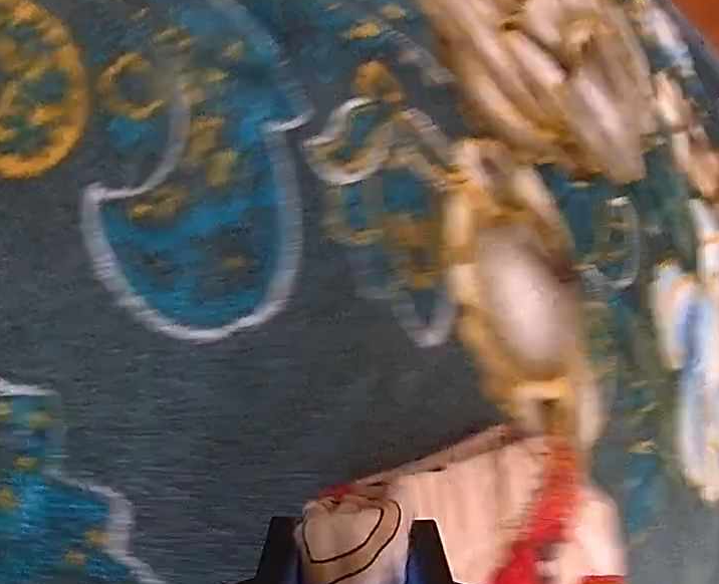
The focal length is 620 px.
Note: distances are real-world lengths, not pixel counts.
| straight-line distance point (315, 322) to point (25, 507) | 8.4cm |
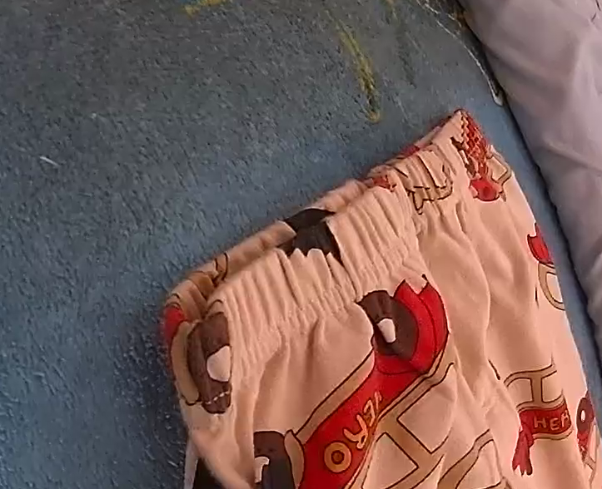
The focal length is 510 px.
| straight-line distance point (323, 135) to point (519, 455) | 17.1cm |
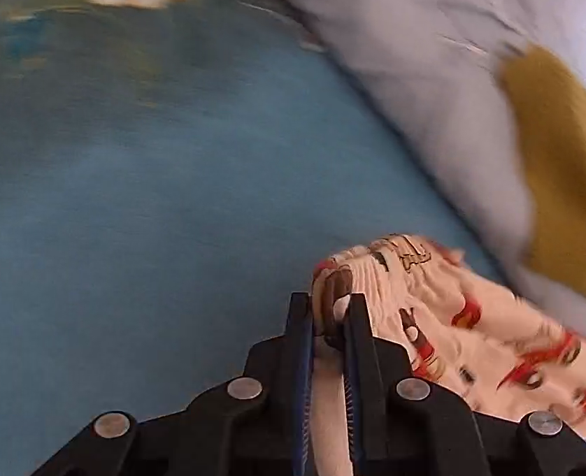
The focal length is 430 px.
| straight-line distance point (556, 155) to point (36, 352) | 40.4cm |
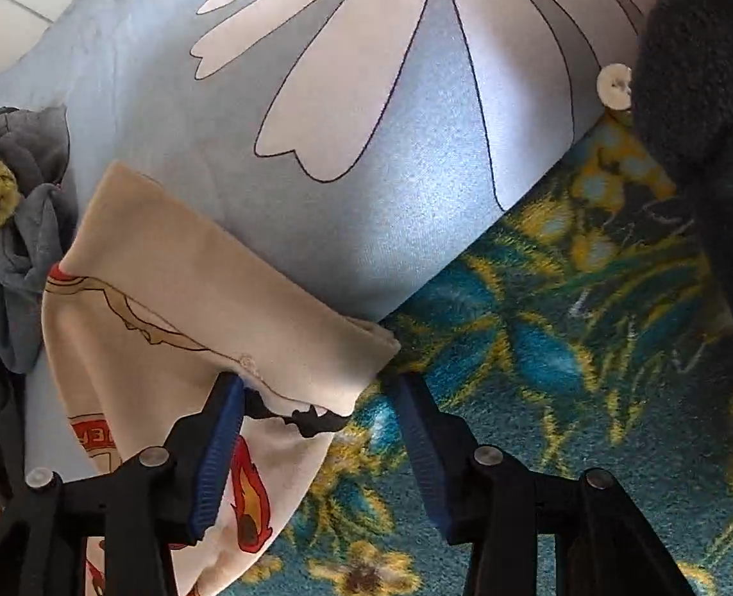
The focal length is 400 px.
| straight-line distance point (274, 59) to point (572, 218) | 10.5cm |
